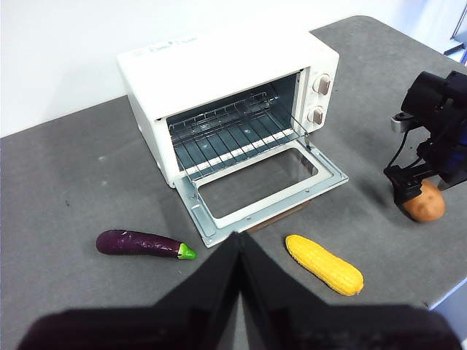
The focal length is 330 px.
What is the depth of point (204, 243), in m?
0.53
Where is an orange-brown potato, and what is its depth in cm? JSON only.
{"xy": [425, 205], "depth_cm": 56.7}
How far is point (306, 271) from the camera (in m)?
0.55
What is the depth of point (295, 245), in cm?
54.4
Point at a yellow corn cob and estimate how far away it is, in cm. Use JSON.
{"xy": [323, 265], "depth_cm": 51.6}
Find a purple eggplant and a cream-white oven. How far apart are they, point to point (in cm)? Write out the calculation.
Purple eggplant: pixel (141, 243), depth ≈ 55.3 cm
Cream-white oven: pixel (220, 65), depth ≈ 57.6 cm
Difference across the image ≈ 33.1 cm
Depth difference = 57.6 - 55.3 = 2.3 cm
Distance = sqrt(difference across the image^2 + depth difference^2) = sqrt(33.1^2 + 2.3^2) = 33.2 cm
